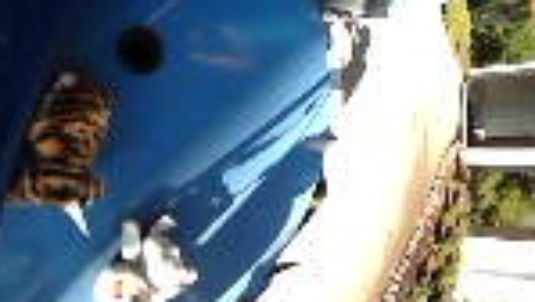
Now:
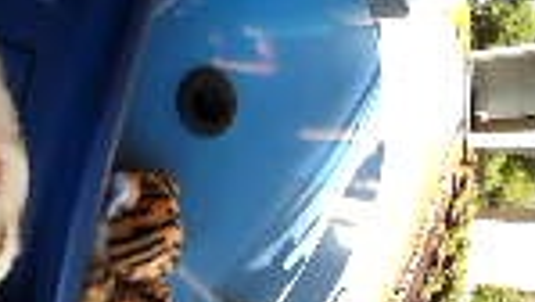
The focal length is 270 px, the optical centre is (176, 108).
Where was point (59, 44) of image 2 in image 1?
[42, 4]
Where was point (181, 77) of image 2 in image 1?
[122, 31]
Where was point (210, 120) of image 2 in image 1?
[139, 63]
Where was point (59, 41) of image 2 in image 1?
[42, 2]
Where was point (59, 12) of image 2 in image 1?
out of view
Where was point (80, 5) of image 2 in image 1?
out of view
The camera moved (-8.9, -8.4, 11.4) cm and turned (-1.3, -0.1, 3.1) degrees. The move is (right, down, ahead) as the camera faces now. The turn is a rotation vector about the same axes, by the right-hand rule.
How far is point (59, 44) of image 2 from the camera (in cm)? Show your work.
Match in image 1: (42, 4)
Lens distortion: too large to triangulate
Estimated depth ≈ 20.6 cm
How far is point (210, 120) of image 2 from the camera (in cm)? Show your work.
Match in image 1: (139, 63)
Lens distortion: small
Corrected for the turn = (139, 63) rotated by (1.3, 0.1, -3.1) degrees = (137, 59)
Disparity in x = 137 - 210 = -73 px
Pixels from centre = 137 - 176 = -39 px
Depth = (focal length × move right - pixels from centre × move ahead) / disparity = (270 × (-8.9) - (-39) × 11.4) / (-73) = (-2403 - (-444.6)) / (-73) = -1958.4 / (-73) = 26.8 cm
